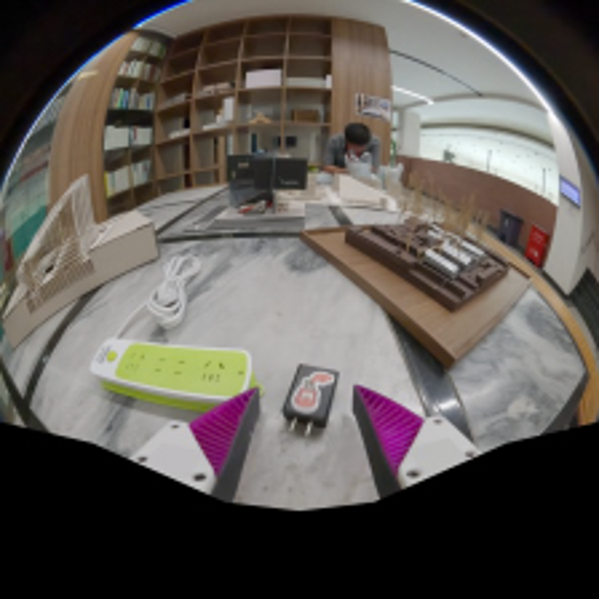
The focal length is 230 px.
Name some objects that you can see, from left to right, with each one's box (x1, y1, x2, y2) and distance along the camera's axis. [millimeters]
1. green white power strip: [91, 340, 259, 412], 187 mm
2. black monitor: [227, 155, 254, 182], 710 mm
3. black monitor: [254, 158, 308, 190], 604 mm
4. black power adapter: [283, 364, 340, 436], 175 mm
5. wooden board: [300, 227, 529, 369], 271 mm
6. dark brown architectural model: [345, 217, 508, 310], 359 mm

